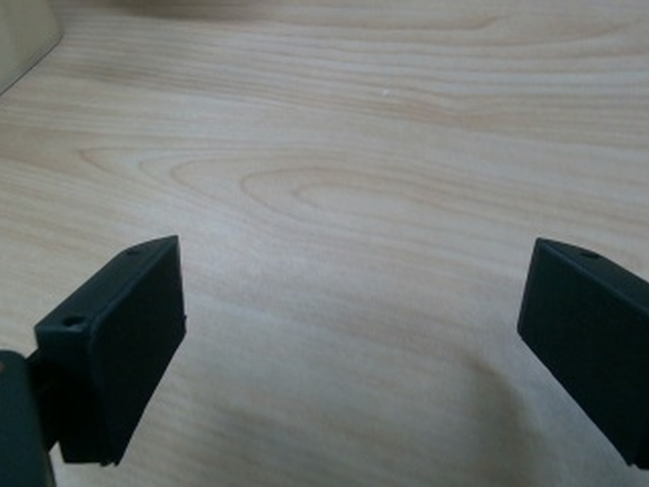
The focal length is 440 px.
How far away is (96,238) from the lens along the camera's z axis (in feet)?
0.499

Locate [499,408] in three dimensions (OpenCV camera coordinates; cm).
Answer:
(4.2, 4.0, 10.8)

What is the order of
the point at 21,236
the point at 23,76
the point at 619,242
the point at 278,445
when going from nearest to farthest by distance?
the point at 278,445 < the point at 619,242 < the point at 21,236 < the point at 23,76

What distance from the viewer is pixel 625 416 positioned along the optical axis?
7.1cm

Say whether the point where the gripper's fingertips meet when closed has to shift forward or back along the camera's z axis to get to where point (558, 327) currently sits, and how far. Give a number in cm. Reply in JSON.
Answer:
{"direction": "back", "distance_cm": 2.6}

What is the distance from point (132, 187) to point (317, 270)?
8.3 cm

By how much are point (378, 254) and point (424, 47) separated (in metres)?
0.117

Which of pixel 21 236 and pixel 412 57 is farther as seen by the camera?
pixel 412 57

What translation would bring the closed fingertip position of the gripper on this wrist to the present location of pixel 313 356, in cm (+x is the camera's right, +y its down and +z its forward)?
(-0.7, 2.2, 0.7)

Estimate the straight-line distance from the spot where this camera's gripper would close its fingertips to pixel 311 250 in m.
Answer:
0.030

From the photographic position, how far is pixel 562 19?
0.206 metres

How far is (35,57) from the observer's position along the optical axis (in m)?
0.231

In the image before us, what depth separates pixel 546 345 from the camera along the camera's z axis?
9.0 cm

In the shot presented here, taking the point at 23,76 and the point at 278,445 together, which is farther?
the point at 23,76

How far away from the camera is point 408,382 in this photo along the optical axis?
113 mm

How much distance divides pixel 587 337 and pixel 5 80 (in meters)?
0.270

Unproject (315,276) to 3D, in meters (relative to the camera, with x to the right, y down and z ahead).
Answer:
(-0.003, 0.010, 0.135)

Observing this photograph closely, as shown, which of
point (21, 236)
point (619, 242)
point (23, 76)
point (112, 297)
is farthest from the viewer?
point (23, 76)

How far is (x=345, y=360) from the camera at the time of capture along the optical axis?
11.8cm

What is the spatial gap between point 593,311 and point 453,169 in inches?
3.42

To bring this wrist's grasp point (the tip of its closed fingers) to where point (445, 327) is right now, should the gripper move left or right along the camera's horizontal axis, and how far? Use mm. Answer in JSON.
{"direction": "right", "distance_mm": 29}

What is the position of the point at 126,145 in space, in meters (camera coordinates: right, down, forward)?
(-0.083, -0.041, 0.182)

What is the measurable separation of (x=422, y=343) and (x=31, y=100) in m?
0.217

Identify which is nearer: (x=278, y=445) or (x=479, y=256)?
(x=278, y=445)

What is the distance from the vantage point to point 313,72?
0.657 ft

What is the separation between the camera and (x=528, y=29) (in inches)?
8.04
